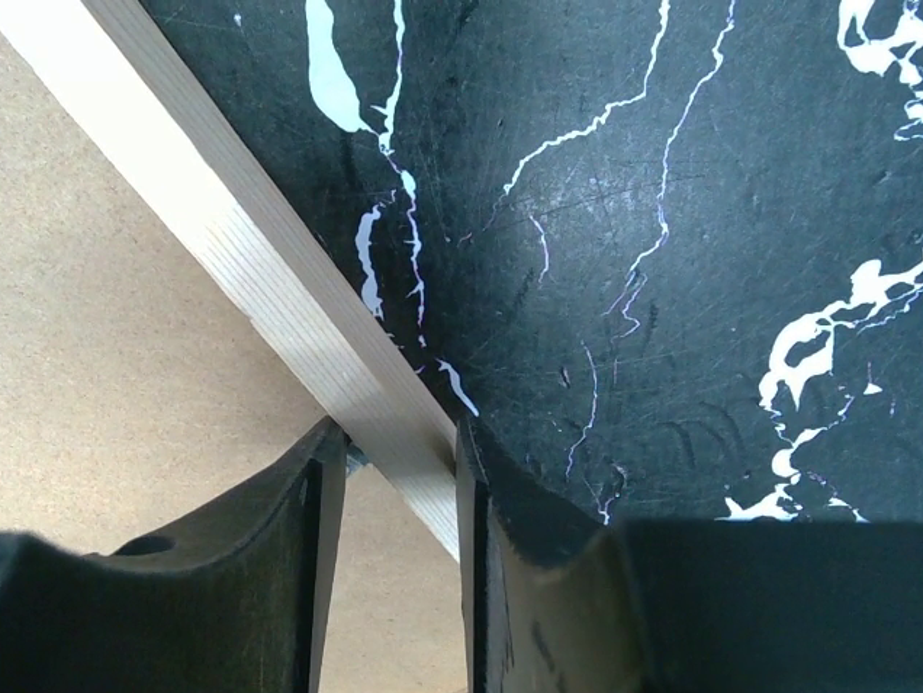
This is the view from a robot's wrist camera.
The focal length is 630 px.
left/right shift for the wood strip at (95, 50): Left 5 cm
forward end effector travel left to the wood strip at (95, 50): 2 cm
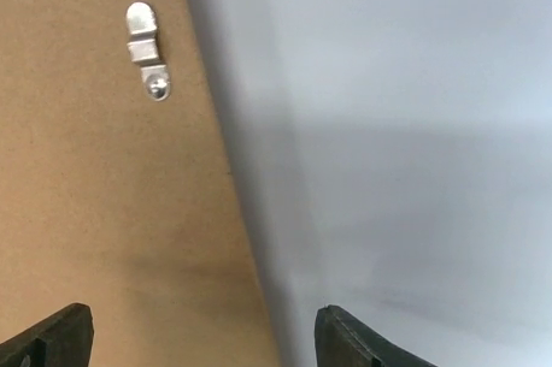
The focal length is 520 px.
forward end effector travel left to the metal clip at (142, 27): 5 cm
